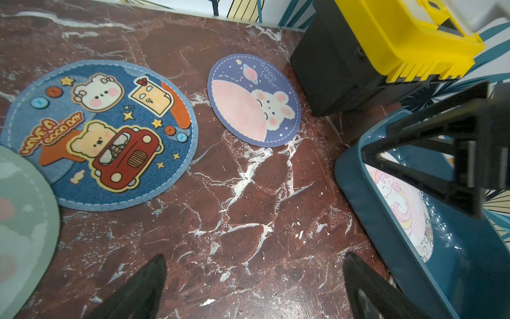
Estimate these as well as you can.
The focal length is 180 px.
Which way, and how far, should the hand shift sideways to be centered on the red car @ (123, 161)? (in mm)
left by 149 millimetres
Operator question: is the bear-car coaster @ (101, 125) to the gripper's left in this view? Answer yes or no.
yes
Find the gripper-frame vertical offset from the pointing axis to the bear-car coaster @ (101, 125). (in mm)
up by 27 millimetres
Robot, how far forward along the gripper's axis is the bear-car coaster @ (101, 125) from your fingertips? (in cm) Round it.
about 14 centimetres
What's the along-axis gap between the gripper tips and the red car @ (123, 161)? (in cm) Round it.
about 12 centimetres
